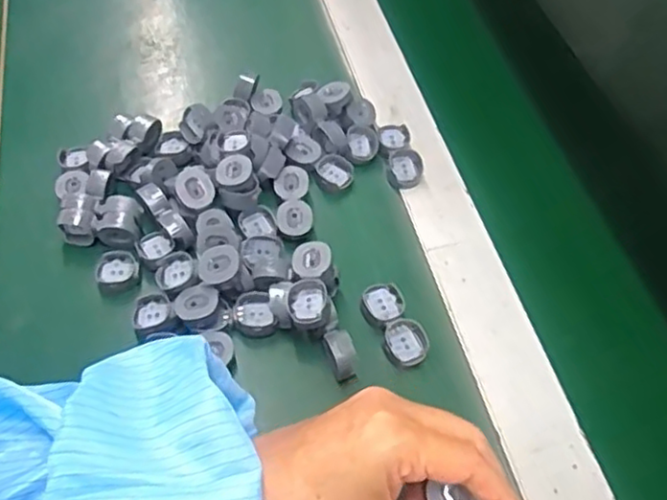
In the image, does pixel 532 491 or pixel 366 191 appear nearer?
pixel 532 491

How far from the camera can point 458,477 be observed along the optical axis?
0.29 m

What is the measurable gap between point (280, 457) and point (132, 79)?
381mm

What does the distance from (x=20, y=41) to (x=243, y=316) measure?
1.155 ft

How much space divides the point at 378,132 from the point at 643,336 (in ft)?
2.10

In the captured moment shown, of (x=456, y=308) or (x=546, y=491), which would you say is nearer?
(x=546, y=491)

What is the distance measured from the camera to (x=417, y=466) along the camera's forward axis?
0.28 m

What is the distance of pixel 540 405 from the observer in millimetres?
402

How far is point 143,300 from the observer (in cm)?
42.0

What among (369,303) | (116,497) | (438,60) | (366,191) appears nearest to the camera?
(116,497)

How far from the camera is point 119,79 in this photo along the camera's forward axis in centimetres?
54.8

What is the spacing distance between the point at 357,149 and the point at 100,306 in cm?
22.1

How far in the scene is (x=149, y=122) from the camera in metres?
0.49

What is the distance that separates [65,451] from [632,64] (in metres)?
1.74

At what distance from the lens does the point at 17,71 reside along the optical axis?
1.782ft

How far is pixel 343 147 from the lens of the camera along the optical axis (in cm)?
49.9

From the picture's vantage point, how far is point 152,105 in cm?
53.0

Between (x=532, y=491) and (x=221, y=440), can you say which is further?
(x=532, y=491)

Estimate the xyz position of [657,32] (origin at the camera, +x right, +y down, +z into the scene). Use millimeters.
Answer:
(795, -536, 1678)

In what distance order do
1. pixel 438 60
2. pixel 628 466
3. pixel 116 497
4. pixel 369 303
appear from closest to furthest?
pixel 116 497 < pixel 369 303 < pixel 628 466 < pixel 438 60

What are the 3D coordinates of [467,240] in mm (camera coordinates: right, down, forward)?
(93, -6, 470)

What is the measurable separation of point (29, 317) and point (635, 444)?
32.88 inches

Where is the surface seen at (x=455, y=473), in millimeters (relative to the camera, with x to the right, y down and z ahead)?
(53, 97, 291)
